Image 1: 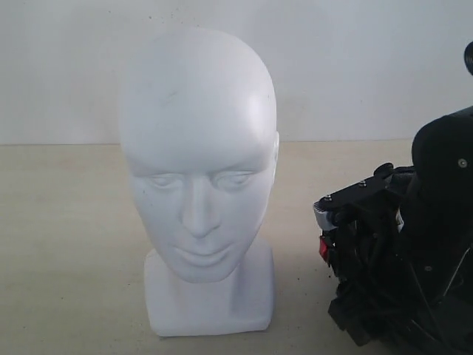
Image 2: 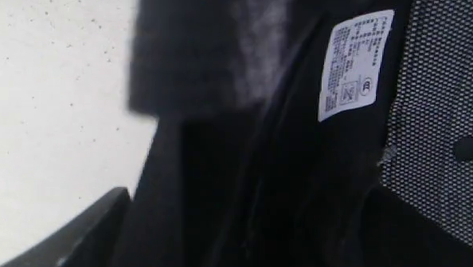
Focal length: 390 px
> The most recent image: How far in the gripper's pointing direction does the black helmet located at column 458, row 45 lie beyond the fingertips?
About 0.070 metres
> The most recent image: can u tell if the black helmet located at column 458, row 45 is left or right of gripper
Right
